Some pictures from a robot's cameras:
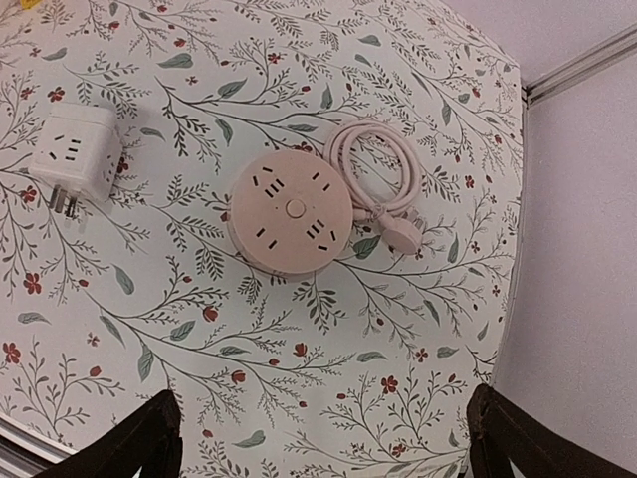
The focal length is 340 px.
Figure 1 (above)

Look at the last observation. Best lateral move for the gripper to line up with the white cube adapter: left.
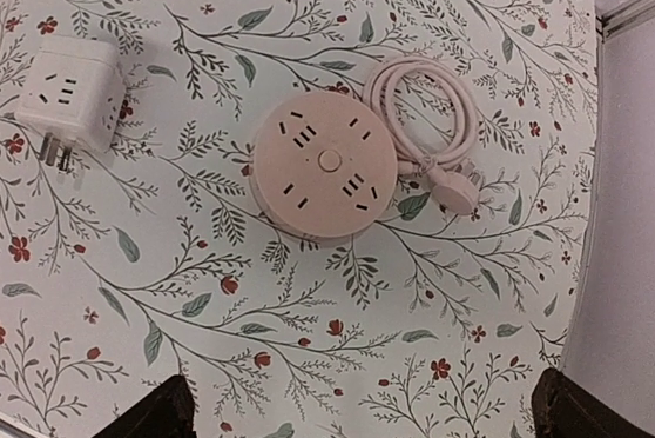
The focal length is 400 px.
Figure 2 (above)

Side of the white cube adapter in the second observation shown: left.
